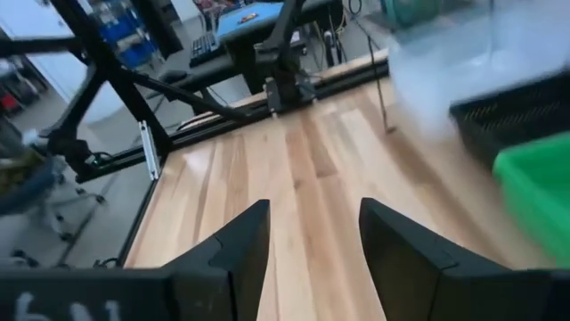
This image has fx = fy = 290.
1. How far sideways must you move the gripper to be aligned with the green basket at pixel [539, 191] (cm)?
To be in line with the green basket at pixel [539, 191], the fingertips should slide 21.9 centimetres to the right.
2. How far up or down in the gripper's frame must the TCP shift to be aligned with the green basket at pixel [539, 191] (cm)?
The up/down move of the end effector in its own frame that lines it up with the green basket at pixel [539, 191] is 6.1 centimetres down.
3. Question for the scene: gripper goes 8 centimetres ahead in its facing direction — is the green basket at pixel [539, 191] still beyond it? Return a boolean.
True
